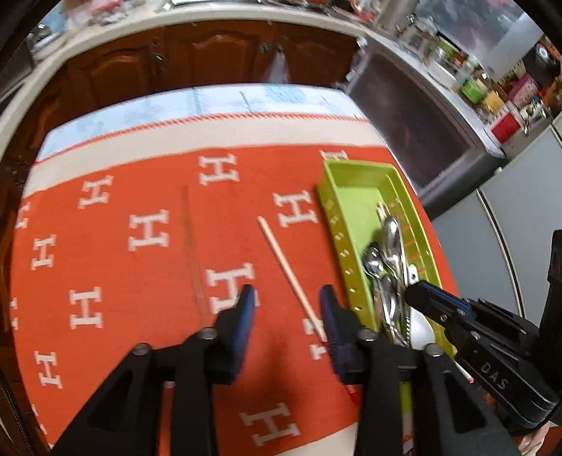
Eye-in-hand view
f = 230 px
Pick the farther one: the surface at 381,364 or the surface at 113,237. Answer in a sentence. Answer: The surface at 113,237 is the more distant one.
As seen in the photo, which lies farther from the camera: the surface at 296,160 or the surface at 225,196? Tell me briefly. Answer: The surface at 296,160, I'd say.
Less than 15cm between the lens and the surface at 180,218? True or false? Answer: false
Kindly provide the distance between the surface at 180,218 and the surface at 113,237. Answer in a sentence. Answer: That's roughly 9cm.
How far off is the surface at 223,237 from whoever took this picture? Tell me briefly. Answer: Roughly 24cm.
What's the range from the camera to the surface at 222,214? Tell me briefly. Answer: Roughly 25cm from the viewpoint.
